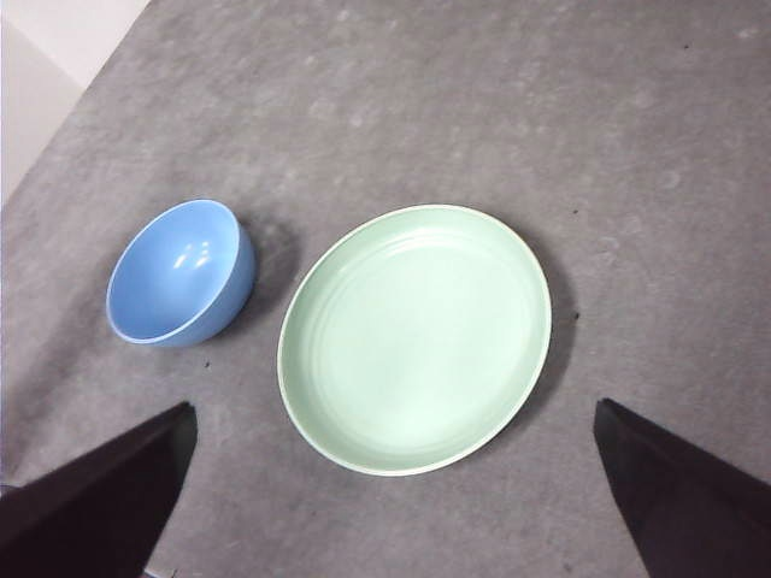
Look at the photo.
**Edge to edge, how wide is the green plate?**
It's about 196 millimetres across.

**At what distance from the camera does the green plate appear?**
387 millimetres.

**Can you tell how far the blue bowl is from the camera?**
I'd estimate 516 millimetres.

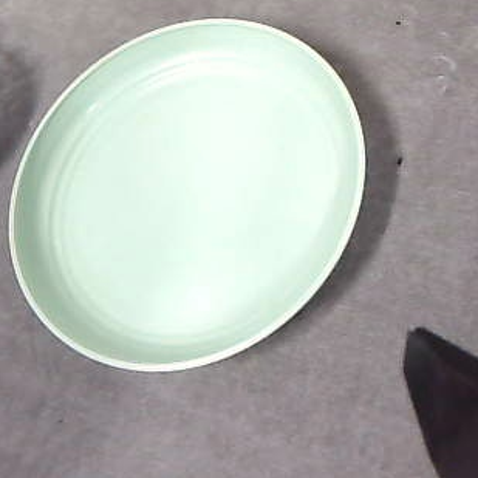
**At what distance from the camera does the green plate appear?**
385 millimetres.

